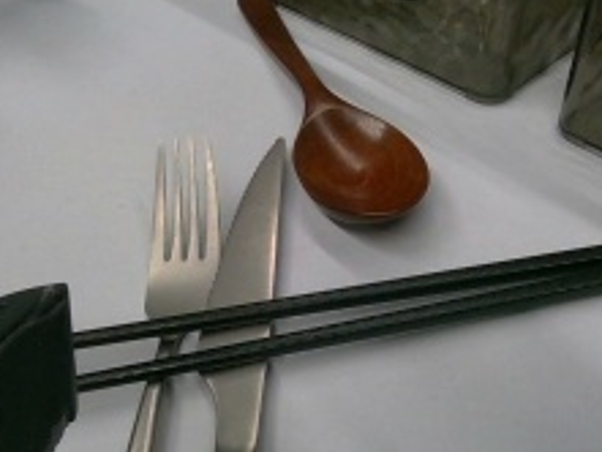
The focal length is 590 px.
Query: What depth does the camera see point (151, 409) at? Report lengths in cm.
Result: about 15.7 cm
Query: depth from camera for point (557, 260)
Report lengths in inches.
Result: about 6.7 in
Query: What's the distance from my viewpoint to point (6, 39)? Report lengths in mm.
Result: about 326 mm
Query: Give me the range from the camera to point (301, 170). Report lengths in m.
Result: about 0.202 m
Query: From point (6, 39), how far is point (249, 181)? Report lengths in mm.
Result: about 197 mm
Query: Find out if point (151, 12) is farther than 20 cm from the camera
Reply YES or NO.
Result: YES
